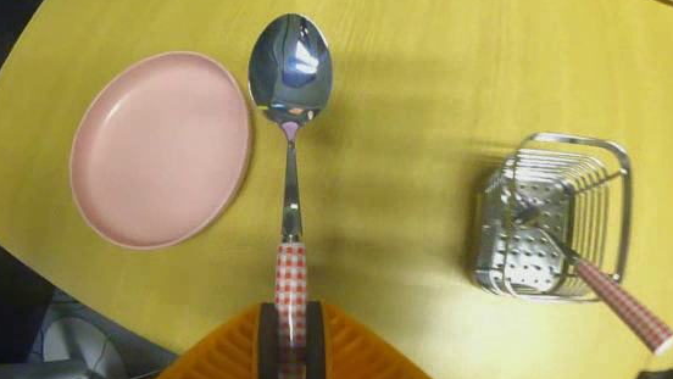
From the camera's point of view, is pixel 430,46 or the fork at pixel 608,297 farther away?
Pixel 430,46

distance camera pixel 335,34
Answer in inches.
14.1 inches

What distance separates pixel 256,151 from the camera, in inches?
13.1 inches

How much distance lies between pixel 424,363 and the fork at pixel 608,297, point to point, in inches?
5.6 inches

